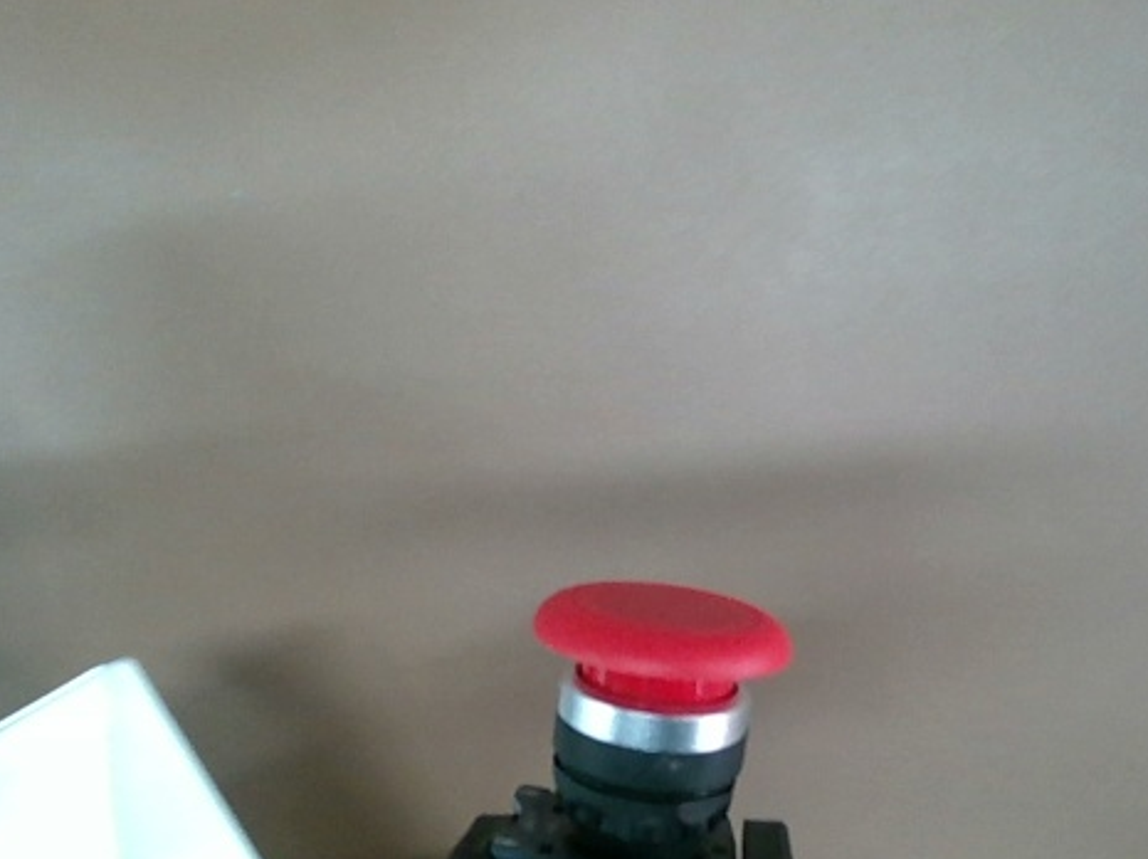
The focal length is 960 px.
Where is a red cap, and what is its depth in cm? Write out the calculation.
Pixel: (660, 650)
Endpoints: (551, 647), (791, 647)
Apparent span = 791 - 551 = 240 px
Physical span ≈ 3.9 cm
Distance = focal length * physical span / apparent span = 960 * 3.9 / 240 = 15.6 cm
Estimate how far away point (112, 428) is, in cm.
46.6
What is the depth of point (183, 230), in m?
0.44
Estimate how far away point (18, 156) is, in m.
0.44
